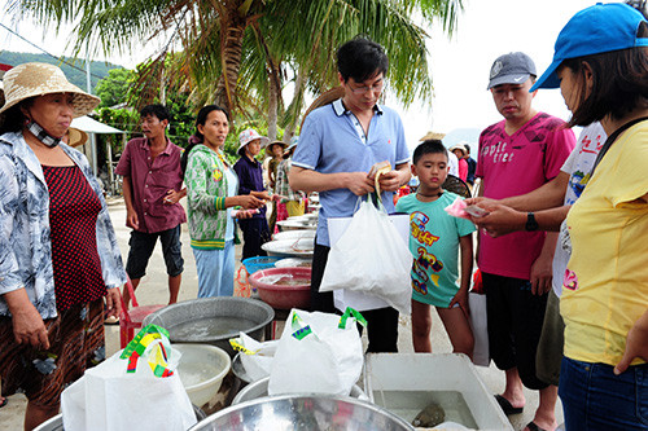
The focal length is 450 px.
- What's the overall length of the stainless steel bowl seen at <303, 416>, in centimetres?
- I'd guess 57.8 centimetres.
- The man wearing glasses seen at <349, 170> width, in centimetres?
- Roughly 48.9 centimetres.
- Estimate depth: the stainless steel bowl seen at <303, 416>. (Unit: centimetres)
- Close to 121.7 centimetres.
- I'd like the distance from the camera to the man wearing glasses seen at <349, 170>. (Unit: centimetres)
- The man wearing glasses seen at <349, 170> sits about 190.9 centimetres away.
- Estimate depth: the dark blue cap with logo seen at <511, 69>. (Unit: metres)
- The depth is 2.056 metres.
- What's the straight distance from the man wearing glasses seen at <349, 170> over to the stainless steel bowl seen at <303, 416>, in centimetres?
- approx 101.7 centimetres
